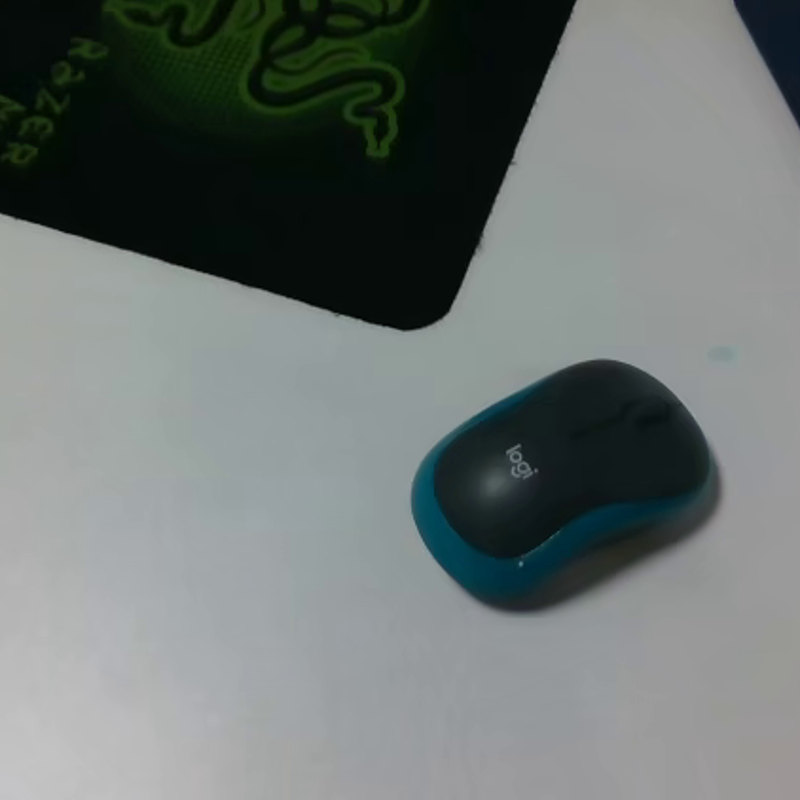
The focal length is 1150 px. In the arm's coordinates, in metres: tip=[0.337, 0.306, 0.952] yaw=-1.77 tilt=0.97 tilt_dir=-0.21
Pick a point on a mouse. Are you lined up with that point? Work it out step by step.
Mouse: at (563, 476)
Where the gripper would land if lowered vertically: below the picture
Offset right in the picture ≈ 0.052 m
Offset up in the picture ≈ 0.108 m
Picture right, in the arm's axes = (cos(yaw), sin(yaw)) = (cos(-1.77), sin(-1.77)) = (-0.198, -0.980)
Picture up, in the arm's axes = (-sin(yaw), cos(yaw)) = (0.980, -0.198)
Move = offset right · picture right + offset up · picture up = 0.052 · (-0.198, -0.980) + 0.108 · (0.980, -0.198) = (0.096, -0.072) m
Target = tip + move = (0.337, 0.306) + (0.096, -0.072) = (0.433, 0.234) m
Distance to move = √(0.096² + (-0.072)²) = 0.120 m
Lined up (within 0.02 m)? 0.120 ≥ 0.02, so no
